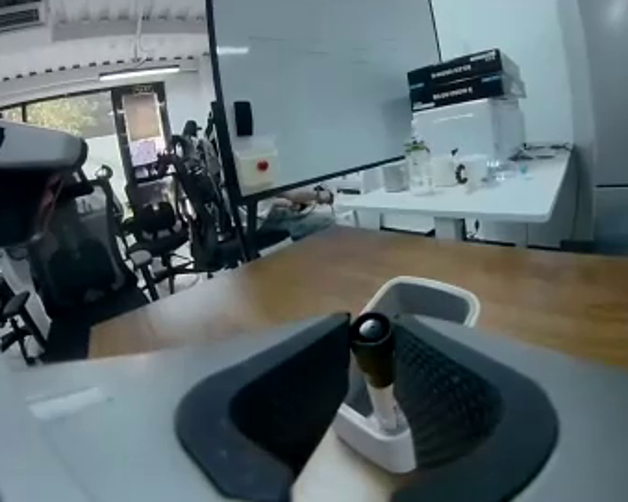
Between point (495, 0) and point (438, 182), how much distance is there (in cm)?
132.1

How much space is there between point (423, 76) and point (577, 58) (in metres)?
0.63

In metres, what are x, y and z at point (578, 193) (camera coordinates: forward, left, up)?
(0.905, -1.194, 0.193)

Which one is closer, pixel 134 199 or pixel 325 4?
pixel 325 4

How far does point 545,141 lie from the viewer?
42.31 inches

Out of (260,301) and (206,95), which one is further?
(206,95)

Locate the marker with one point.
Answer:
[373,339]

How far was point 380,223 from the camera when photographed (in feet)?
7.64

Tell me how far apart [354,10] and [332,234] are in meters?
0.97

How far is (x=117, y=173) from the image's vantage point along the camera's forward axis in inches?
171.26

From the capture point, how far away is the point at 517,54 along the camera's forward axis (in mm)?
987

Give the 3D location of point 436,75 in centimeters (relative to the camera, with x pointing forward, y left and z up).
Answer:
(78.4, -42.1, 61.2)

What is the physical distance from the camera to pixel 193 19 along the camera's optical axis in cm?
286.1

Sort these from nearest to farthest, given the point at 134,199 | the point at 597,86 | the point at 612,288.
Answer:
the point at 612,288 → the point at 597,86 → the point at 134,199

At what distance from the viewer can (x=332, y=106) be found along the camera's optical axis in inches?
37.58

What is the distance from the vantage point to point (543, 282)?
0.31 metres

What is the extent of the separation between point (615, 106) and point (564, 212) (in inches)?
26.03

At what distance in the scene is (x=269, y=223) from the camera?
1.74m
